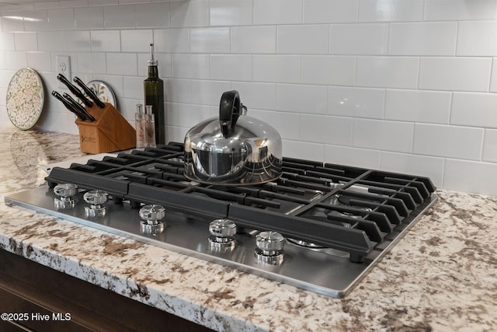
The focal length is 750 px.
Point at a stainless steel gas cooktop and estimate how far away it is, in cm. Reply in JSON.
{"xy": [245, 221], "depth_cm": 154.2}
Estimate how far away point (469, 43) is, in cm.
178.5
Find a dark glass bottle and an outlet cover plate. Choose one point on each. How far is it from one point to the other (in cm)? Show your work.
Dark glass bottle: pixel (155, 97), depth ≈ 225.6 cm
Outlet cover plate: pixel (64, 68), depth ≈ 257.7 cm
Difference across the image ≈ 37.7 cm
Depth difference = 257.7 - 225.6 = 32.1 cm
Distance = sqrt(difference across the image^2 + depth difference^2) = sqrt(37.7^2 + 32.1^2) = 49.5 cm
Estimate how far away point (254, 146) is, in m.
1.72
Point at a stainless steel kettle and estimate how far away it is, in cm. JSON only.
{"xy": [232, 148], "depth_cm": 170.4}
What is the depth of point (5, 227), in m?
1.60
